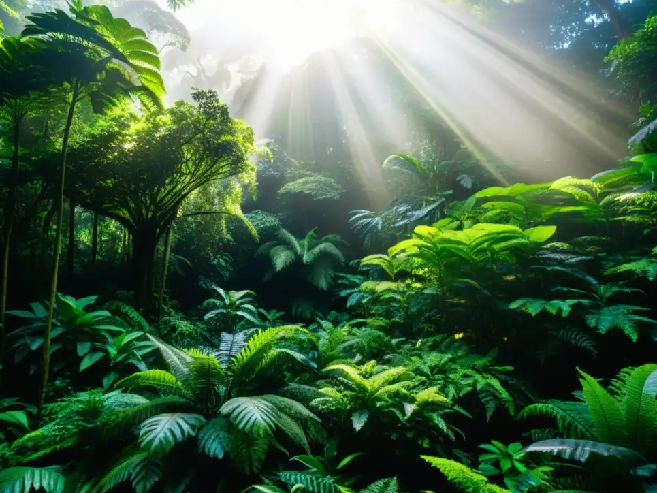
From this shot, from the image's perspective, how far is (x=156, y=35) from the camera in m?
20.9

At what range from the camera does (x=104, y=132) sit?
161 inches

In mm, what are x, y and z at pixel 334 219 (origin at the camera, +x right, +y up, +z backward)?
(177, 777, -9032)

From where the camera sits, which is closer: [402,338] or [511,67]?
[402,338]

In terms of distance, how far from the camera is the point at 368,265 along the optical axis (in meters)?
5.88

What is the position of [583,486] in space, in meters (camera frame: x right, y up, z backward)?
(1.17, -1.11, -1.45)

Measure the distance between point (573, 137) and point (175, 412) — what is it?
10658 millimetres

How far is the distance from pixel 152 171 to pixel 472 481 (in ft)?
14.5

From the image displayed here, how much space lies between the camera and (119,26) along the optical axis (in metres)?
2.91

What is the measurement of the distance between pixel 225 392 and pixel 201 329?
2649 millimetres

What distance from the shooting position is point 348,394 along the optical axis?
2.14m

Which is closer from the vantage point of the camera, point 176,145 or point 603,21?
point 176,145

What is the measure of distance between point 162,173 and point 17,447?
3.09 m

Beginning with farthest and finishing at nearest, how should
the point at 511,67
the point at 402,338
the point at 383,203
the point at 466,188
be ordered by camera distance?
the point at 511,67 → the point at 383,203 → the point at 466,188 → the point at 402,338

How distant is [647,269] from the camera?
2342 millimetres

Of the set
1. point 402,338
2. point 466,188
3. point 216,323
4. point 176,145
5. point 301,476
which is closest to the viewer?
point 301,476

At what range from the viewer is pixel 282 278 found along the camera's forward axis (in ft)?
23.8

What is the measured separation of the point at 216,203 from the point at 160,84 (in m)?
2.26

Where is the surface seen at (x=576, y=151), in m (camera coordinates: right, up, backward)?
(6.62, 2.54, -8.37)

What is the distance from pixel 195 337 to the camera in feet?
14.4

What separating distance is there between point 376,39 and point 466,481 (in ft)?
37.3

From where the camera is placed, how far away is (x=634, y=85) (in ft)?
19.9
